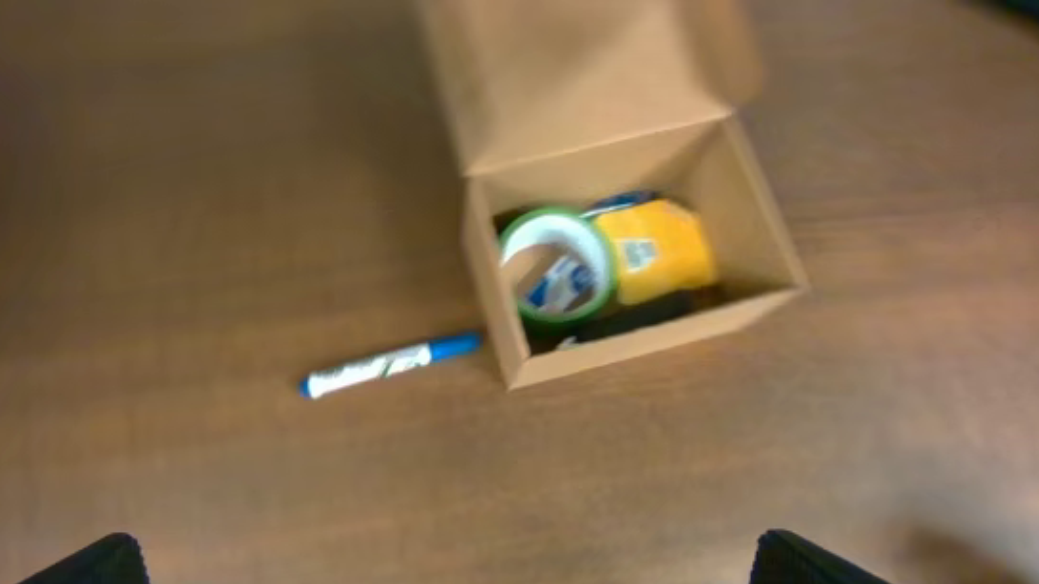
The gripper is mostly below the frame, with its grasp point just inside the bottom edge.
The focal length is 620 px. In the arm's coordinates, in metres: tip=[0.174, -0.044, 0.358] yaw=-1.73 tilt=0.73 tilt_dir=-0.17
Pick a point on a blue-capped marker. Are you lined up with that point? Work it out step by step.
Blue-capped marker: pixel (449, 346)
Going straight down, the gripper lands at: (449, 528)
Error right in the picture ≈ -0.001 m
Error up in the picture ≈ 0.134 m
Picture right, in the arm's axes = (cos(yaw), sin(yaw)) = (cos(-1.73), sin(-1.73)) = (-0.159, -0.987)
Picture up, in the arm's axes = (-sin(yaw), cos(yaw)) = (0.987, -0.159)
Move = error right × picture right + error up × picture up = -0.001 × (-0.159, -0.987) + 0.134 × (0.987, -0.159) = (0.132, -0.020) m
Goal = tip + move = (0.174, -0.044) + (0.132, -0.020) = (0.306, -0.064) m
Distance to move = √(0.132² + (-0.020)²) = 0.134 m
Lined up (within 0.02 m)? 0.134 ≥ 0.02, so no
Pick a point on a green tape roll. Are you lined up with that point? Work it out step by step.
Green tape roll: pixel (552, 226)
Going straight down, the gripper lands at: (449, 528)
Error right in the picture ≈ 0.077 m
Error up in the picture ≈ 0.223 m
Picture right, in the arm's axes = (cos(yaw), sin(yaw)) = (cos(-1.73), sin(-1.73)) = (-0.159, -0.987)
Picture up, in the arm's axes = (-sin(yaw), cos(yaw)) = (0.987, -0.159)
Move = error right × picture right + error up × picture up = 0.077 × (-0.159, -0.987) + 0.223 × (0.987, -0.159) = (0.208, -0.111) m
Goal = tip + move = (0.174, -0.044) + (0.208, -0.111) = (0.382, -0.155) m
Distance to move = √(0.208² + (-0.111)²) = 0.236 m
Lined up (within 0.02 m)? 0.236 ≥ 0.02, so no
